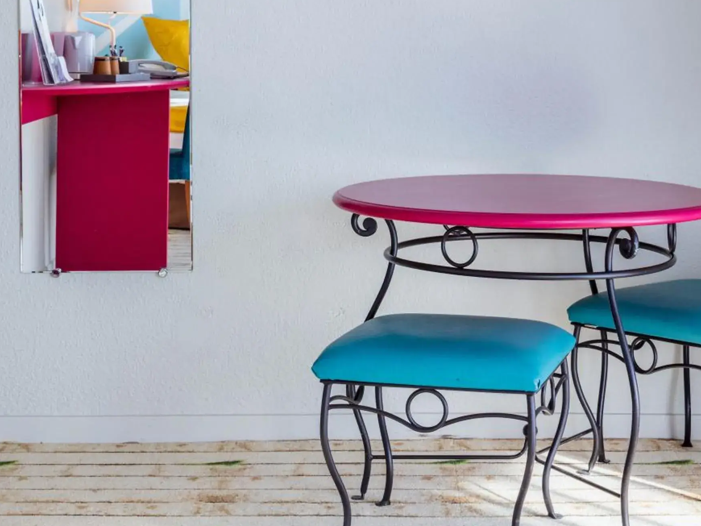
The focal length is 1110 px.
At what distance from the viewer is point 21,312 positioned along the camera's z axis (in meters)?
3.04

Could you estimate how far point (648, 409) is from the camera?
3.04m

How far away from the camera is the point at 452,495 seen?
2.64m

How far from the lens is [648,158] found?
2.93 m

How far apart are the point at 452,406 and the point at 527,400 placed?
0.86 metres

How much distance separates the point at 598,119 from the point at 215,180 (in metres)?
1.03

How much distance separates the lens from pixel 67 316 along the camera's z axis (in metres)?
3.04

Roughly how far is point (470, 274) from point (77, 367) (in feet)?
4.25

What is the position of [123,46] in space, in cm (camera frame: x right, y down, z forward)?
(-59, -57, 291)

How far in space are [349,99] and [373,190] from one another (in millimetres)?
493

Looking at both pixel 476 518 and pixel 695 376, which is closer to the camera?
pixel 476 518

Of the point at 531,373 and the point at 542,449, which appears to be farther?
the point at 542,449

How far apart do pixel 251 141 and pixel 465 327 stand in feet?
3.05

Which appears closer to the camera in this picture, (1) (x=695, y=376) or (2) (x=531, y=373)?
(2) (x=531, y=373)

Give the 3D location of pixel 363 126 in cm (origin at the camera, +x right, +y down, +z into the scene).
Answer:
(4, -36, 294)

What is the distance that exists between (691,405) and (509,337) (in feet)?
3.14

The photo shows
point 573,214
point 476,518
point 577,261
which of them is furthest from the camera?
point 577,261

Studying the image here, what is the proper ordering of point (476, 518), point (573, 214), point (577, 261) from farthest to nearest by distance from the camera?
point (577, 261), point (476, 518), point (573, 214)

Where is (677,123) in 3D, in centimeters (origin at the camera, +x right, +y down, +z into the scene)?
(87, -37, 291)

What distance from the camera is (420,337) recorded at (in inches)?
88.1

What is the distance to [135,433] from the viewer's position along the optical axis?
3066 mm

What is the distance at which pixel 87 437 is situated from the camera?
307 centimetres

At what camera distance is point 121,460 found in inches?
115
